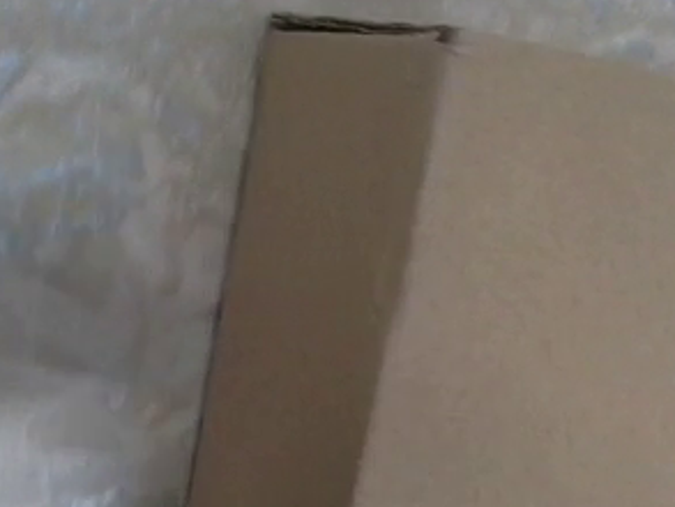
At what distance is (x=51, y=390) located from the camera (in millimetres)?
168

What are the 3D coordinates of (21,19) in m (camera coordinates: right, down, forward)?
(-0.049, -0.036, 0.155)

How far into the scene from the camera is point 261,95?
0.173 metres

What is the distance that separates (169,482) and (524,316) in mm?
76

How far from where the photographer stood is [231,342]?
17.3 centimetres

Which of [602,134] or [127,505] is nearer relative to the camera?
[602,134]

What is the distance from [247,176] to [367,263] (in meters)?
0.039

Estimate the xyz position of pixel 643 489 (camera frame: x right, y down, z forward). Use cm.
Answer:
(4.9, 3.8, 16.2)

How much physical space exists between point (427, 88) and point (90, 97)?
0.057m

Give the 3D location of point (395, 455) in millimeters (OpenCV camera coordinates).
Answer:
(8, 29, 142)

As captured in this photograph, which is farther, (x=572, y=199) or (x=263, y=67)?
(x=263, y=67)

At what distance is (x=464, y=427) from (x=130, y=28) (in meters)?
0.082

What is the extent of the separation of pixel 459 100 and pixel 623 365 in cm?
5.0

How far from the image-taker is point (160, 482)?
18.1 cm

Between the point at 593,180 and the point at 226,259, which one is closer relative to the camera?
the point at 593,180

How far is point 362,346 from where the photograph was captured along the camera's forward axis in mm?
143

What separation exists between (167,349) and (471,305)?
60mm

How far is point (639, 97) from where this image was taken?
0.493 feet

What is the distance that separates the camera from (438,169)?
0.452 ft

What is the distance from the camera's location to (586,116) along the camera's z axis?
5.77 inches

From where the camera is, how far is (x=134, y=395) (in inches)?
6.89
